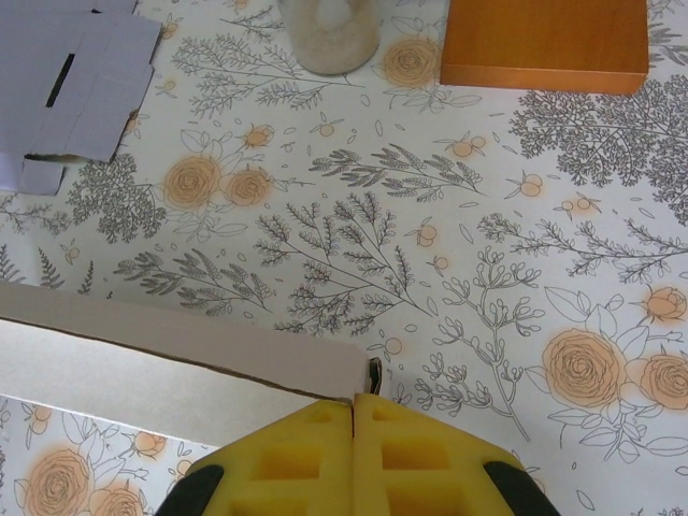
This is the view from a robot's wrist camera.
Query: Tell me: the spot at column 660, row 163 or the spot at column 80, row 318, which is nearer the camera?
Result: The spot at column 80, row 318.
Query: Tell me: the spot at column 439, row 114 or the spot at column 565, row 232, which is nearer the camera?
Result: The spot at column 565, row 232.
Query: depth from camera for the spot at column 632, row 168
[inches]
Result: About 9.6 inches.
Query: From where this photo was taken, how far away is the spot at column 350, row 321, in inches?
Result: About 9.4 inches.
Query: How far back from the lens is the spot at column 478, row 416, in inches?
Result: About 8.4 inches.
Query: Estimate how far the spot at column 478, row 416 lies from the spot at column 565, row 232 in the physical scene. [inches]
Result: About 4.5 inches.
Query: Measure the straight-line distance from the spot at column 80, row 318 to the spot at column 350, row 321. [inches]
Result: About 5.8 inches.
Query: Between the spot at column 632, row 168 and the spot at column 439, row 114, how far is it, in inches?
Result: About 4.7 inches.
